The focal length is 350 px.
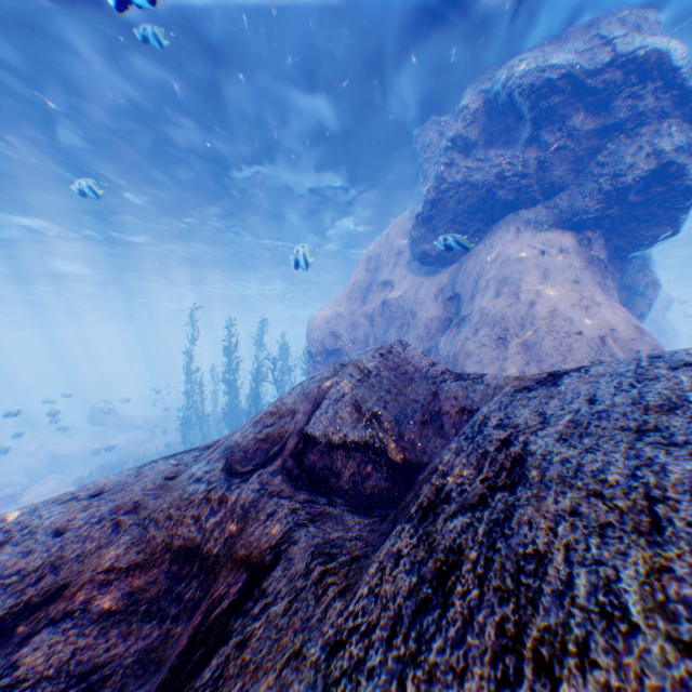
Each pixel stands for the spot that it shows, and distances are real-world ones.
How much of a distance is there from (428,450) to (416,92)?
10359 millimetres

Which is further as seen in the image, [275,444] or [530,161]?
[530,161]

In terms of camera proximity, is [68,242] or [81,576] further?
[68,242]

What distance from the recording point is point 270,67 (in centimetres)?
848

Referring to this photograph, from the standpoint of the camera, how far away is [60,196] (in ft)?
46.3

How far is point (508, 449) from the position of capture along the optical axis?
1560mm

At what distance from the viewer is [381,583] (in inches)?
47.1

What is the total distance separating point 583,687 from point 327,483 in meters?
2.03

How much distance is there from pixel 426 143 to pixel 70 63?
915 cm

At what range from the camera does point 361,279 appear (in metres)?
12.7

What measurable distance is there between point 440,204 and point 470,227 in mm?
988

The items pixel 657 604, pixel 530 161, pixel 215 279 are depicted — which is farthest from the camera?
pixel 215 279

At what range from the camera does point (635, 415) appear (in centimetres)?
137

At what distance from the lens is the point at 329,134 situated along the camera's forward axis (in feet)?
36.2

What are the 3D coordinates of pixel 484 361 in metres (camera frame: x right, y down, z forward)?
(2.65, 0.30, 6.61)

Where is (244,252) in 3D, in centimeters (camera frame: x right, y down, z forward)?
(-641, -593, 2192)

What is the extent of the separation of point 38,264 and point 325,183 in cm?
2107

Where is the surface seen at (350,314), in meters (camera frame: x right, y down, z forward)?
(0.17, -1.11, 12.07)

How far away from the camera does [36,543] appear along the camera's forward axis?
2355 mm

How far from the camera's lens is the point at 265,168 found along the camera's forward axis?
12.8 m

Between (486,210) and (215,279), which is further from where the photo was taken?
(215,279)

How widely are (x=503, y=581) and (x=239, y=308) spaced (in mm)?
43882

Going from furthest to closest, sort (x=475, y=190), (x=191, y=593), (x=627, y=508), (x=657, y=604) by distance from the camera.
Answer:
(x=475, y=190), (x=191, y=593), (x=627, y=508), (x=657, y=604)
